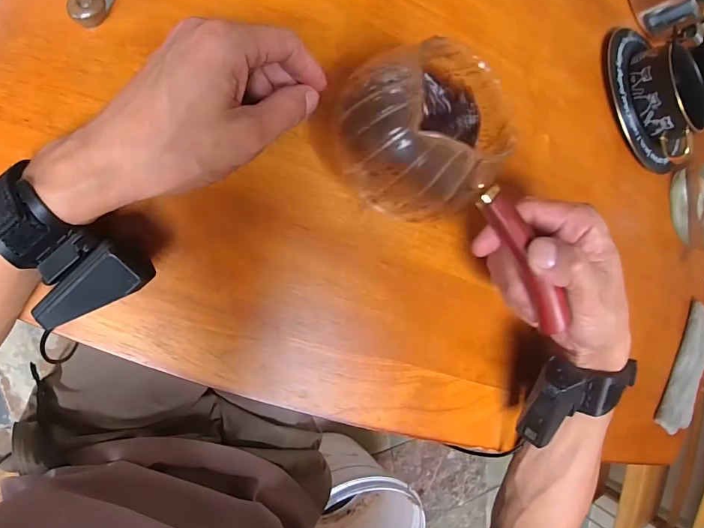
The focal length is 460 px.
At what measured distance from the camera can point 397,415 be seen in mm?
308

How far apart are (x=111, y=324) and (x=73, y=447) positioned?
0.184 m

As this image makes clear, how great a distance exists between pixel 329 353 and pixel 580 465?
8.93 inches

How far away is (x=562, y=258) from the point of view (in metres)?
0.229

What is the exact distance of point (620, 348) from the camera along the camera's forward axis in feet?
0.894

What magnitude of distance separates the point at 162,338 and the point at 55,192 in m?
0.115

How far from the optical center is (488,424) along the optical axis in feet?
1.110

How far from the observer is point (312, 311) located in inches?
11.24

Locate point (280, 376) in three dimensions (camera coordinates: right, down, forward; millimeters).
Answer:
(-43, 70, 282)

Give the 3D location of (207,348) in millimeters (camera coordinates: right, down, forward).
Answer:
(-85, 52, 267)

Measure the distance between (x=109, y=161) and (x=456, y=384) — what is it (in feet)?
0.879

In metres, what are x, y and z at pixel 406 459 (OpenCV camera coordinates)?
(0.173, 0.513, 1.158)

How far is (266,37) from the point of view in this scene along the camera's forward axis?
8.04 inches

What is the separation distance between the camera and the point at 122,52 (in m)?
0.239

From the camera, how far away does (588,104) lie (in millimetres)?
360

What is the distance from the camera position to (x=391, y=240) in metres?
0.301
